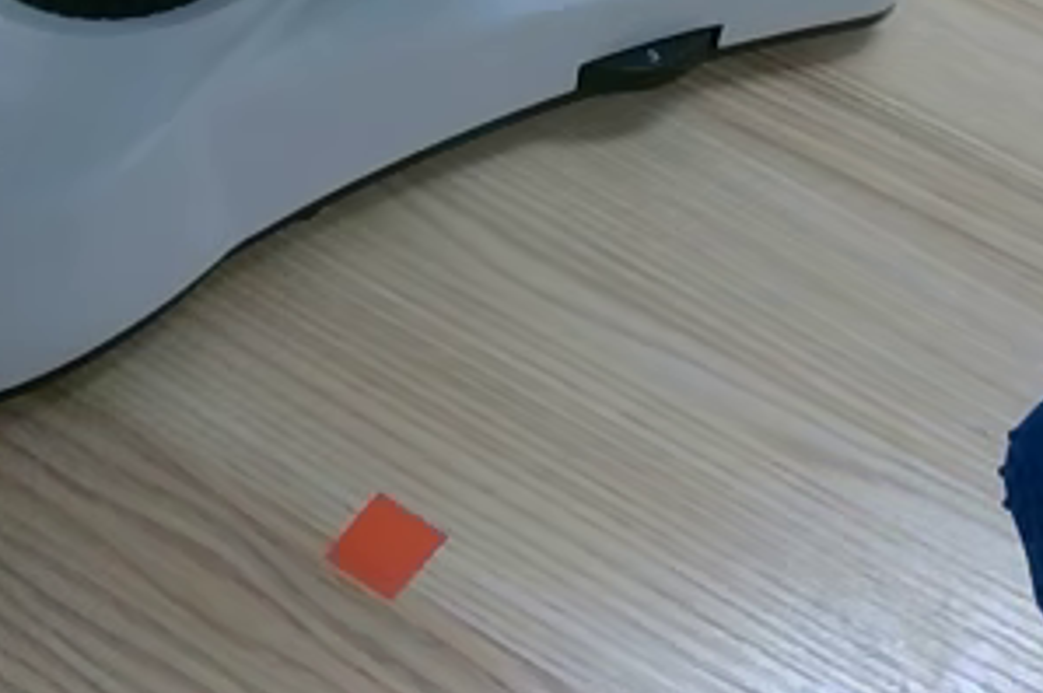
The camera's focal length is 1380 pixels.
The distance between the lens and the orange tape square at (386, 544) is 30.1cm.
